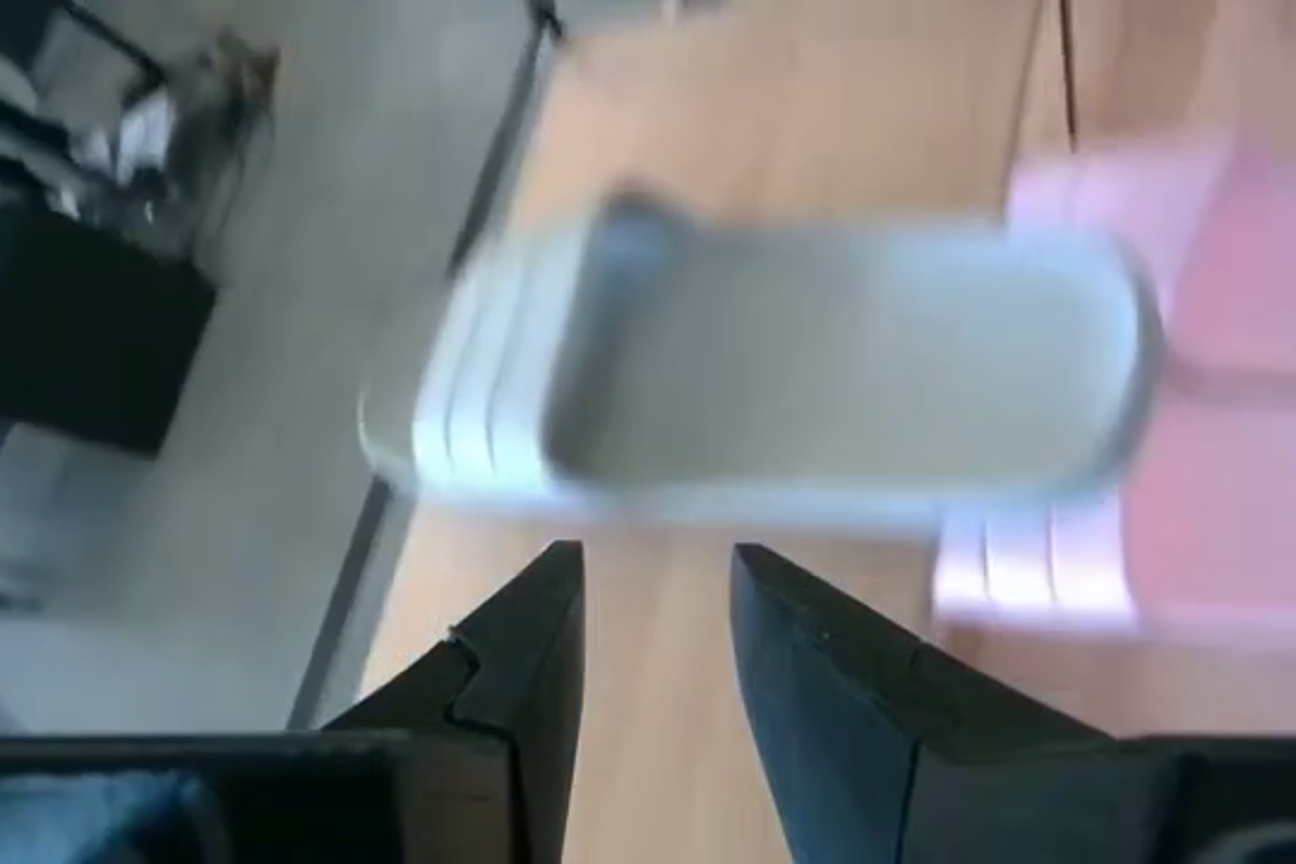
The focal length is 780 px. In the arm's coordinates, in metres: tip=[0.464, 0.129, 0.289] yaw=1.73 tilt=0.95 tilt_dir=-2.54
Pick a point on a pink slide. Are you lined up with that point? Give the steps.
Pink slide: pixel (1201, 555)
Spot straight below the gripper: (960, 748)
Gap right in the picture ≈ 0.096 m
Gap up in the picture ≈ 0.055 m
Picture right, in the arm's axes = (cos(yaw), sin(yaw)) = (cos(1.73), sin(1.73)) = (-0.159, 0.987)
Picture up, in the arm's axes = (-sin(yaw), cos(yaw)) = (-0.987, -0.159)
Move = gap right · picture right + gap up · picture up = 0.096 · (-0.159, 0.987) + 0.055 · (-0.987, -0.159) = (-0.070, 0.086) m
Goal = tip + move = (0.464, 0.129) + (-0.070, 0.086) = (0.394, 0.215) m
Length of the move = √((-0.070)² + 0.086²) = 0.111 m
Lined up (within 0.02 m)? 0.111 ≥ 0.02, so no
